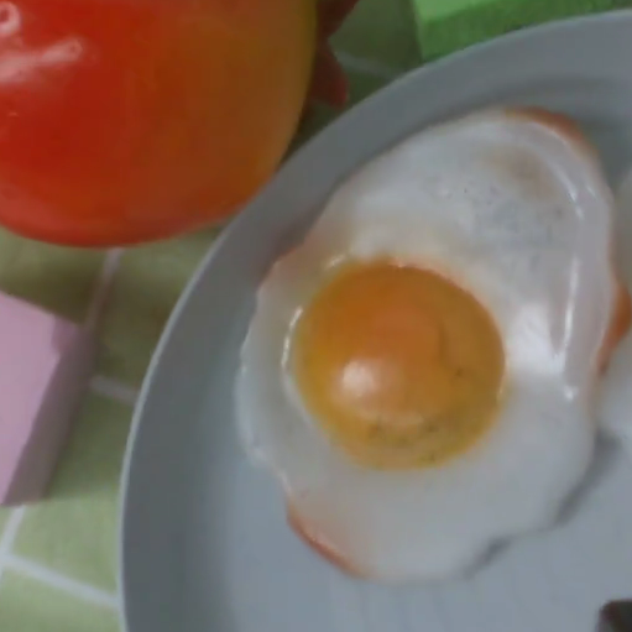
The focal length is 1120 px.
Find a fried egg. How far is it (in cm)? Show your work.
Location: (438, 324)
Edge pixels: (252, 456), (612, 258)
Size in the image = sqrt((612 - 252)^2 + (456 - 258)^2) = 411 px
Real size: about 7.6 cm
Depth = focal length * real size / size in the image = 1120 * 7.6 / 411 = 20.7 cm
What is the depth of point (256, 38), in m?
0.175
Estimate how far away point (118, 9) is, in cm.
16.2
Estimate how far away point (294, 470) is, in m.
0.217
